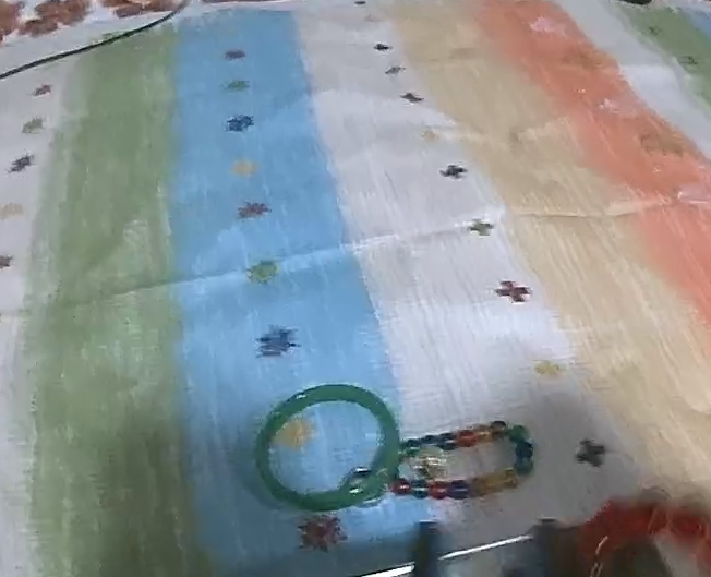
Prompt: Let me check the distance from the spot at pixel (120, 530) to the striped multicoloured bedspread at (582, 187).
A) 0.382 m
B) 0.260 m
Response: A) 0.382 m

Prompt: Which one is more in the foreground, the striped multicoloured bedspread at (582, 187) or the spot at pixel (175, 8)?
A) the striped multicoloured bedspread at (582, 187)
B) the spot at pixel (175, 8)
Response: A) the striped multicoloured bedspread at (582, 187)

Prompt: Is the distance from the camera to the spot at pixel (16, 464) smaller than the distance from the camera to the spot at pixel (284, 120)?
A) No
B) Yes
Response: B) Yes

